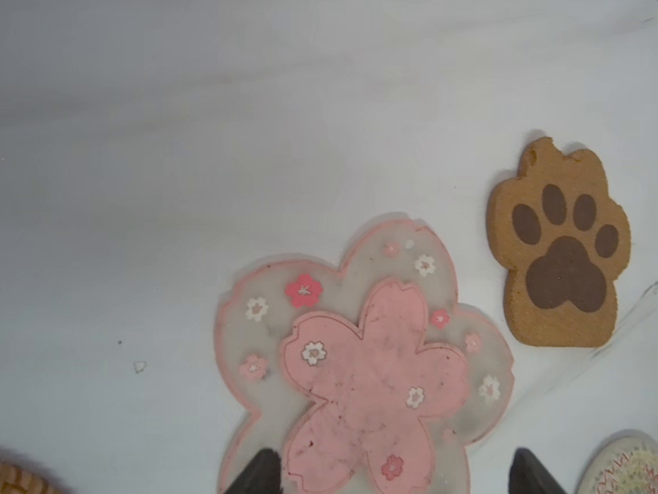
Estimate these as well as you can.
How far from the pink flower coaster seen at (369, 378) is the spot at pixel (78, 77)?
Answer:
roughly 0.165 meters
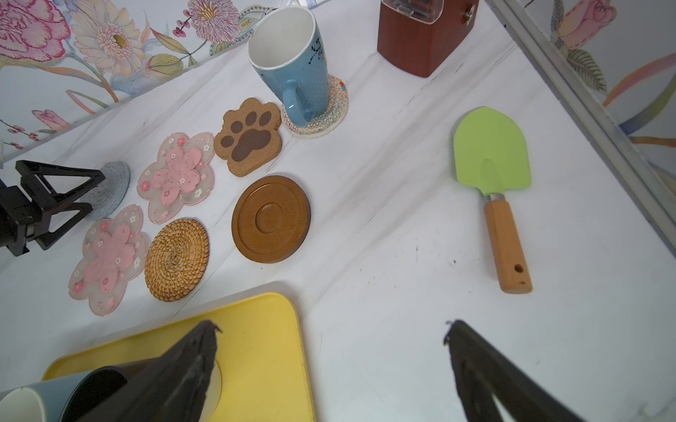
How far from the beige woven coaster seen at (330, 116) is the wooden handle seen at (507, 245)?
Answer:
roughly 0.249 meters
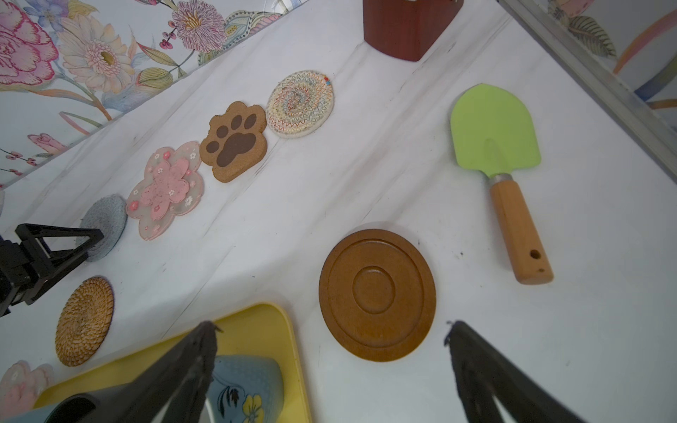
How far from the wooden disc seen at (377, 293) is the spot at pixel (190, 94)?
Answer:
roughly 0.449 meters
